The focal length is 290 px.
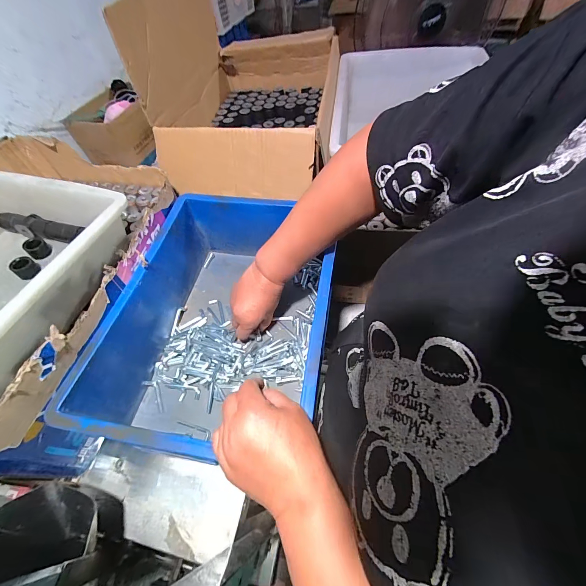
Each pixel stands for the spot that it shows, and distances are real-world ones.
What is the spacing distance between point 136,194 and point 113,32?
23.3cm

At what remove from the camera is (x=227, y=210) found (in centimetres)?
53.8

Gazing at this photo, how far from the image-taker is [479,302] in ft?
0.523

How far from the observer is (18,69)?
3.162ft

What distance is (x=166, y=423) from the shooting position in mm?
431

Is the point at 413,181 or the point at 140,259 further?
the point at 140,259

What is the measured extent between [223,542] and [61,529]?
207mm

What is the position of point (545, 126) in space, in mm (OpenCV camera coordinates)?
(154, -102, 176)

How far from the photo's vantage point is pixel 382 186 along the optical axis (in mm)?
313

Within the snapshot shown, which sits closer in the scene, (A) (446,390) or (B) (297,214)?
(A) (446,390)

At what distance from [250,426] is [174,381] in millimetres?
273

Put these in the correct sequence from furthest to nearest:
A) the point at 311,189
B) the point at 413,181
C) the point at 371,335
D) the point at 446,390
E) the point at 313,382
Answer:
the point at 311,189 → the point at 313,382 → the point at 413,181 → the point at 371,335 → the point at 446,390

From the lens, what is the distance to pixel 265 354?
1.588 feet

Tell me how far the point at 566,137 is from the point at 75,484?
63.2 cm

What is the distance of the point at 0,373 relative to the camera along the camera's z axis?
0.314 m

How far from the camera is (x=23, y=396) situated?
0.300 m

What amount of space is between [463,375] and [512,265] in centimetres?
6.4

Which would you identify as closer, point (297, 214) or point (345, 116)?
point (297, 214)

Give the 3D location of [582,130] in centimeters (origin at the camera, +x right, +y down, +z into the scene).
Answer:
(16.1, -9.1, 16.1)

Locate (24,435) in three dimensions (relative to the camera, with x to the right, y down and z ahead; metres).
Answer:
(-0.289, 0.154, 0.311)

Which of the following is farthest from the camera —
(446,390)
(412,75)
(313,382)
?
(412,75)

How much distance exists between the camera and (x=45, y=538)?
0.351 m

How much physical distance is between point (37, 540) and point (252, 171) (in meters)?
0.600
